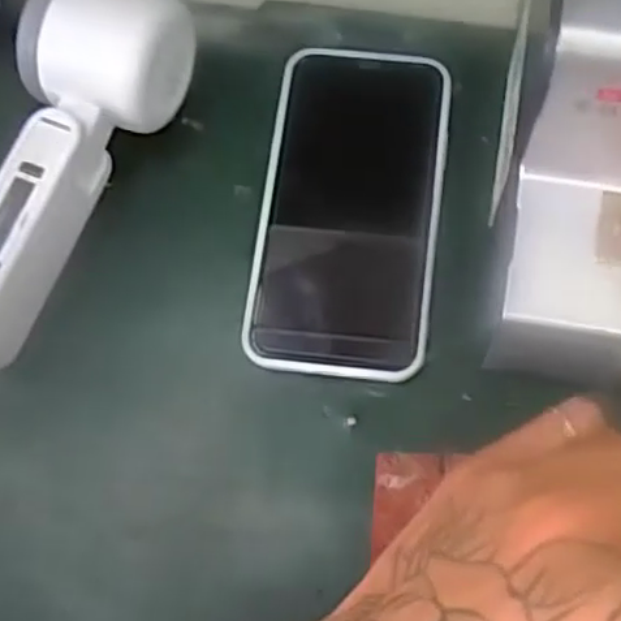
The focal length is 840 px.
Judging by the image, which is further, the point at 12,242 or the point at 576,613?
the point at 12,242

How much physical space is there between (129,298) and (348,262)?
3.67 inches

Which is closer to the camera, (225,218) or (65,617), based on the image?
(65,617)

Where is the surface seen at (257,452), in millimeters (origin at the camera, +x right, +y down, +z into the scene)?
(-21, 56, 340)

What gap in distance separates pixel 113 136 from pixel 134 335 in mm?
87

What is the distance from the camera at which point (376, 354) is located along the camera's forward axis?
1.123 ft

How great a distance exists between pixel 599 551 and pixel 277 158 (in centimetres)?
22.2

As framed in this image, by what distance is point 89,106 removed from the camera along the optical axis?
0.35 m

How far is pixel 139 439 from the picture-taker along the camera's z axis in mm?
347

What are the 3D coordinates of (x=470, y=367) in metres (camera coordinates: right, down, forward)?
(0.066, 0.023, 0.339)

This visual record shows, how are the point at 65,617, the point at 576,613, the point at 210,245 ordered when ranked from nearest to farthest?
1. the point at 576,613
2. the point at 65,617
3. the point at 210,245

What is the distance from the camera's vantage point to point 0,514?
34.2cm

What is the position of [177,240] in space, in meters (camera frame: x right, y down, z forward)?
(-0.056, -0.031, 0.365)

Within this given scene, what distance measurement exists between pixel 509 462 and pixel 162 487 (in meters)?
0.15

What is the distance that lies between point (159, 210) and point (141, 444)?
0.10m

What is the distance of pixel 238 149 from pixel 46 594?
197 mm

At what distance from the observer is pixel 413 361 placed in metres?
0.34

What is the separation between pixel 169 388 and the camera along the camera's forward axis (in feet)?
1.15

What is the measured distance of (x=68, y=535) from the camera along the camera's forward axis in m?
0.34

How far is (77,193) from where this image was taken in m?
0.35

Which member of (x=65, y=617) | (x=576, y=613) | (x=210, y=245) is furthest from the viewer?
(x=210, y=245)

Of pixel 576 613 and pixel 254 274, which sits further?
pixel 254 274

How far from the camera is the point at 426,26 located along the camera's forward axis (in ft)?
1.26
